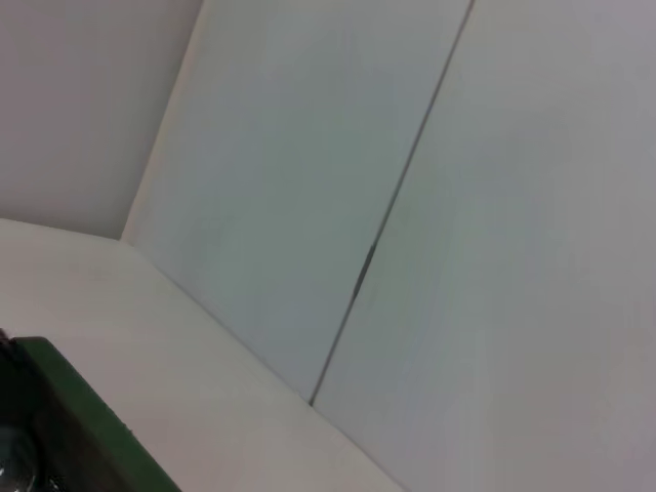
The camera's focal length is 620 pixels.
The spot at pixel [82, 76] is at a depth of 0.690 metres.
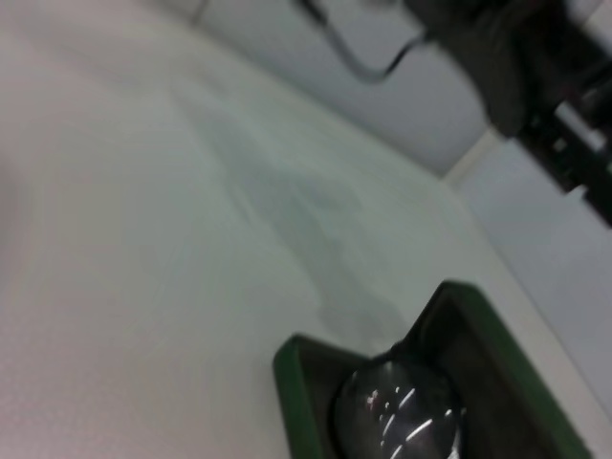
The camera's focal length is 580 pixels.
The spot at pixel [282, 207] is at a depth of 0.373 metres.
